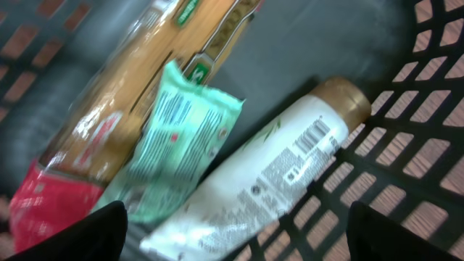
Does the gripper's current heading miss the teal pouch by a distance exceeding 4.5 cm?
No

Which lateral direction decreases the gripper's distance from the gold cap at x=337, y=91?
right

